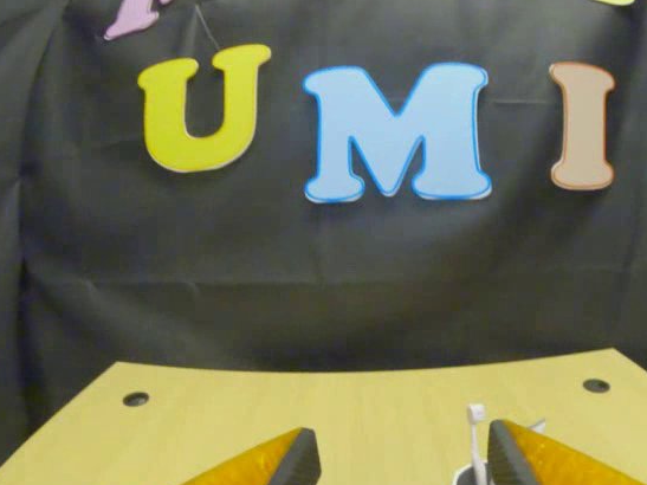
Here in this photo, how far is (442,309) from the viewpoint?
71.5 centimetres

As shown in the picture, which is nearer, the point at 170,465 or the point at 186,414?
the point at 170,465

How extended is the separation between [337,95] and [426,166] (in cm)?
22.1

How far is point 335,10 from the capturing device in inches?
23.45

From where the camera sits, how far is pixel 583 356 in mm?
647

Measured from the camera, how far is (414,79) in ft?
2.027

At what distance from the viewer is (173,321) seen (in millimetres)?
769

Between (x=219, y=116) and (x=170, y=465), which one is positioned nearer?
(x=170, y=465)

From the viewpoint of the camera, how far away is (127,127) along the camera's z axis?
70.0 centimetres

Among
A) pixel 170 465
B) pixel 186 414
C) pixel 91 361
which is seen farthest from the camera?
pixel 91 361

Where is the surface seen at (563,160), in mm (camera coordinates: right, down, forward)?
(453, -196, 613)

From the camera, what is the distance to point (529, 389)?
1.897 feet

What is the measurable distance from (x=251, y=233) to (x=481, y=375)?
0.560 metres

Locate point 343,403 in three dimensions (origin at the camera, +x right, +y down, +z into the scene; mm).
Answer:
(26, 325, 620)

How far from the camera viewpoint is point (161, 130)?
68.7cm

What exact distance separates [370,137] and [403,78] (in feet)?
0.459

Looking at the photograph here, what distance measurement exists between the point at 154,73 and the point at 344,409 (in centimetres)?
83.1

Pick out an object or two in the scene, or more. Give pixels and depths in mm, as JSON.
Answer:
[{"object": "desktop", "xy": [381, 406], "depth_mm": 603}]
